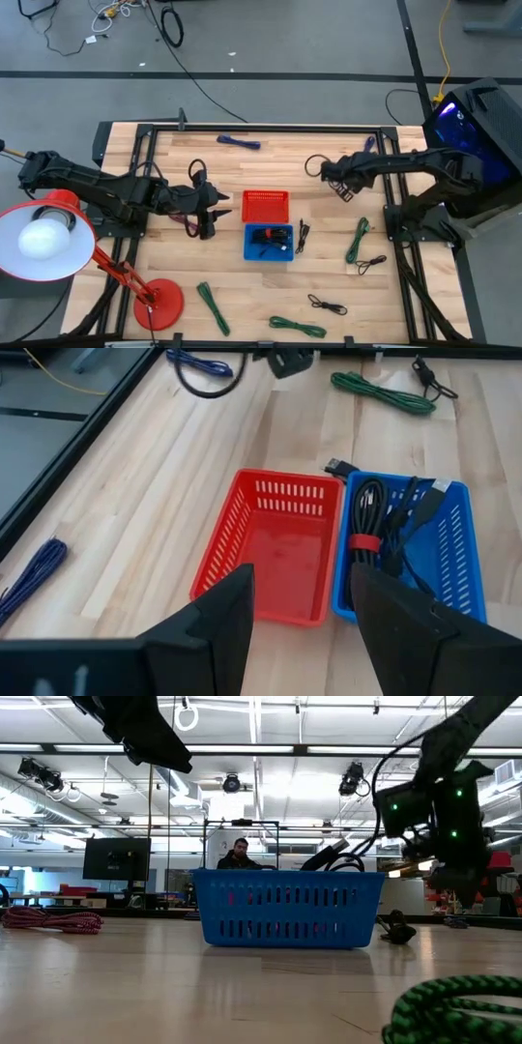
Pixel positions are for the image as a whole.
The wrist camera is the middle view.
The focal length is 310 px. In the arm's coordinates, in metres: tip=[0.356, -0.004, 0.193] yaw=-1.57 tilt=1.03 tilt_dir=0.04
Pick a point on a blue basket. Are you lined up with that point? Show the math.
Blue basket: pixel (457, 555)
Where the gripper would land if lowered straight down: (305, 694)
Offset right in the picture ≈ 0.145 m
Offset up in the picture ≈ 0.104 m
Picture right, in the arm's axes = (cos(yaw), sin(yaw)) = (cos(-1.57), sin(-1.57)) = (0.001, -1.000)
Picture up, in the arm's axes = (-sin(yaw), cos(yaw)) = (1.000, 0.001)
Move = offset right × picture right + offset up × picture up = 0.145 × (0.001, -1.000) + 0.104 × (1.000, 0.001) = (0.104, -0.145) m
Target = tip + move = (0.356, -0.004) + (0.104, -0.145) = (0.460, -0.149) m
Length of the move = √(0.104² + (-0.145)²) = 0.178 m
Lined up (within 0.02 m)? 0.178 ≥ 0.02, so no
